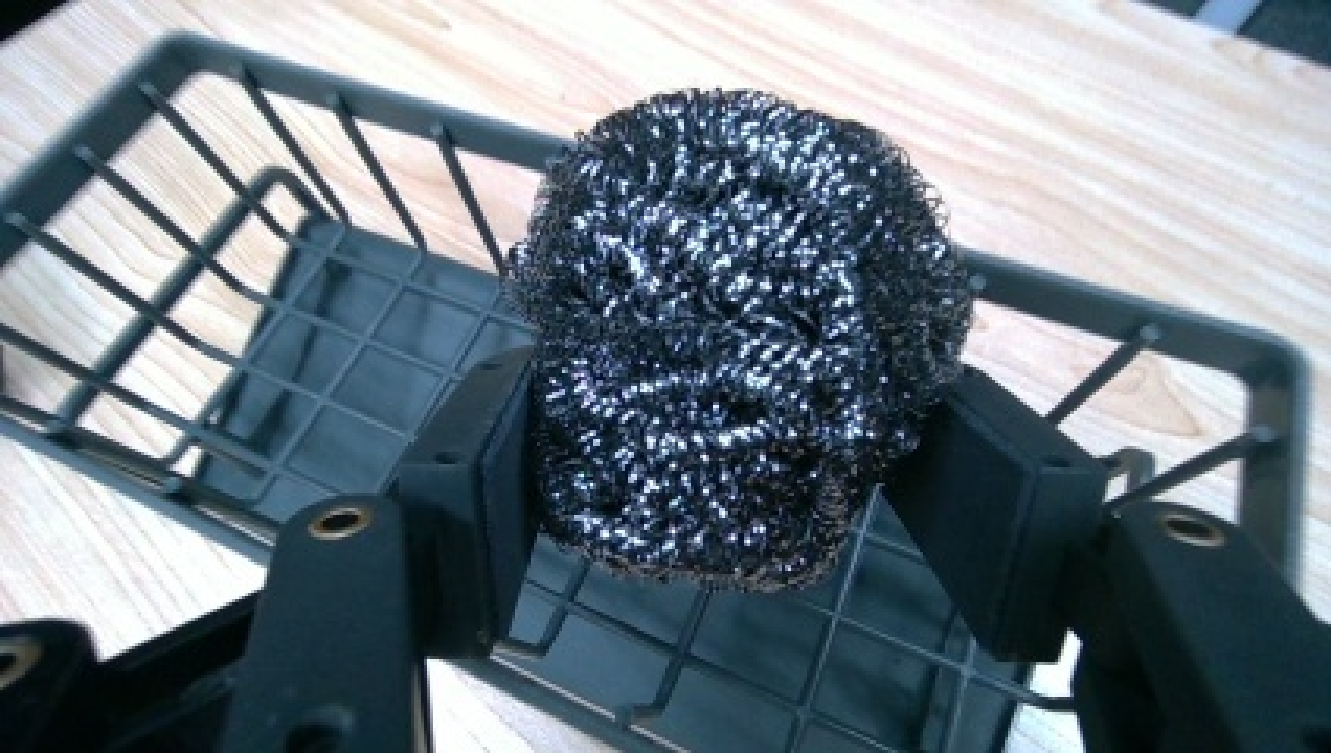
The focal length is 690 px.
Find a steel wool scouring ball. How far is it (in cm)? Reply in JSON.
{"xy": [736, 277], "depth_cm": 7.2}
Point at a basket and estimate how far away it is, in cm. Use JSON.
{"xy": [265, 321], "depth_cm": 20.3}
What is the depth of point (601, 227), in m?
0.075
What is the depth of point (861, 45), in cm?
28.2
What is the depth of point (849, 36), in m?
0.285
